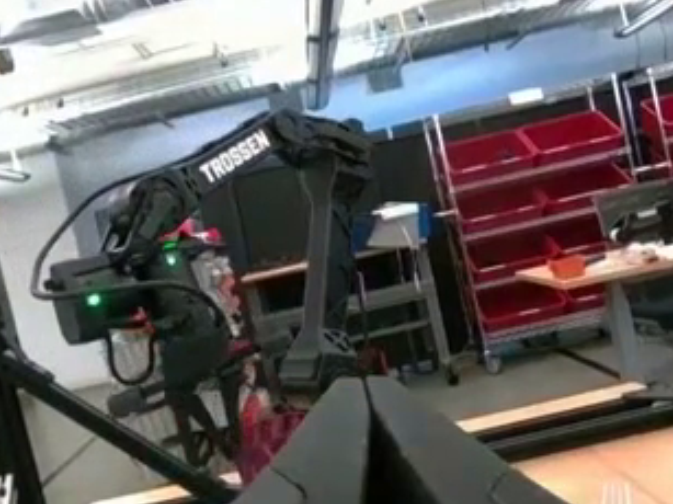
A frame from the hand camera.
Looking at point (481, 257) and point (93, 310), the camera sits closer to point (93, 310).
Of point (12, 382) and point (579, 33), the one farther from the camera is point (579, 33).
From where the picture was taken, point (520, 130) is about 15 feet away.
